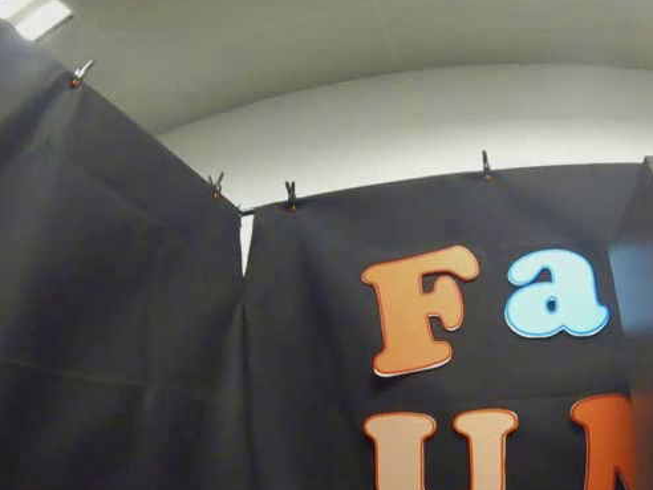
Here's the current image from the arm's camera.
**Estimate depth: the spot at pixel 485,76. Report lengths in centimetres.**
approx. 206.3 cm

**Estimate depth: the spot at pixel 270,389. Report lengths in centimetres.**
approx. 91.0 cm

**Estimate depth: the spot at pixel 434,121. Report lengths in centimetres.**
approx. 203.0 cm

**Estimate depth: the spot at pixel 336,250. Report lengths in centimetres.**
approx. 110.8 cm

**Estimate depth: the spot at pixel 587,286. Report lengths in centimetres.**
approx. 83.3 cm

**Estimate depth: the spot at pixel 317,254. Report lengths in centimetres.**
approx. 112.1 cm

